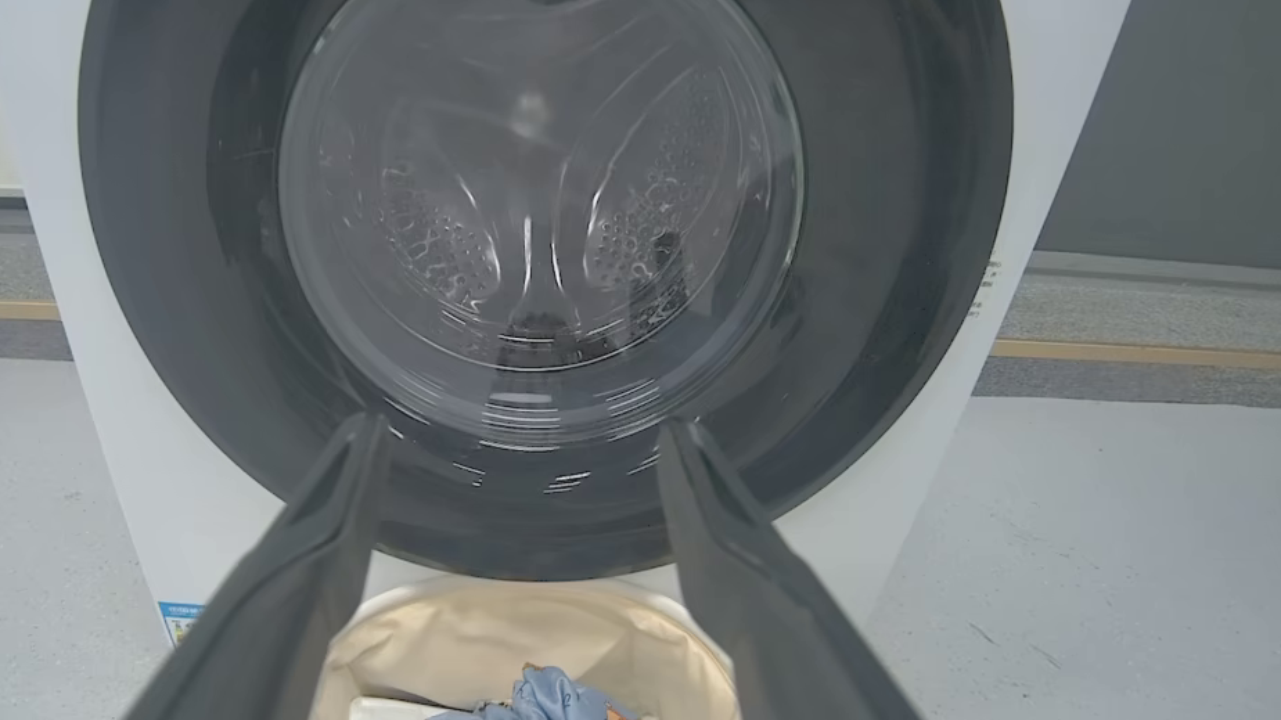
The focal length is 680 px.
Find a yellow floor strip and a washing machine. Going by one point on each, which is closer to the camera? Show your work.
Yellow floor strip: at (1154, 353), depth ≈ 124.1 cm
Washing machine: at (539, 171), depth ≈ 41.7 cm
Depths: 41.7 < 124.1
Answer: washing machine
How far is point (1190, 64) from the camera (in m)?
1.301
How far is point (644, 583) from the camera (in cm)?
55.6
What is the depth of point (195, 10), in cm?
32.2
